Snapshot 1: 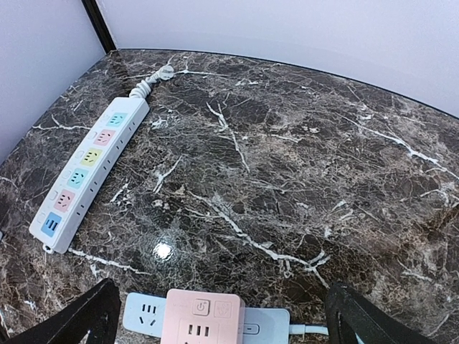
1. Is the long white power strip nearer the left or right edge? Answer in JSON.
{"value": "left"}
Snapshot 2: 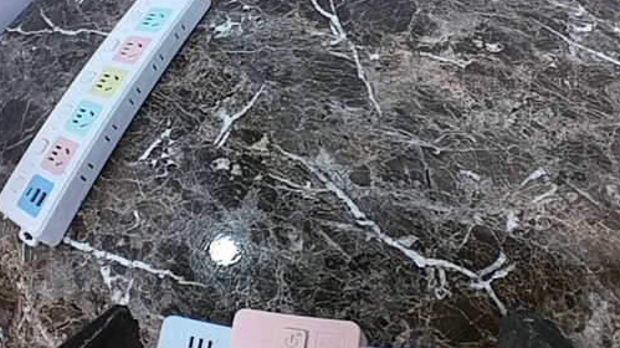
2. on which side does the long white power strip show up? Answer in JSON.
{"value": "left"}
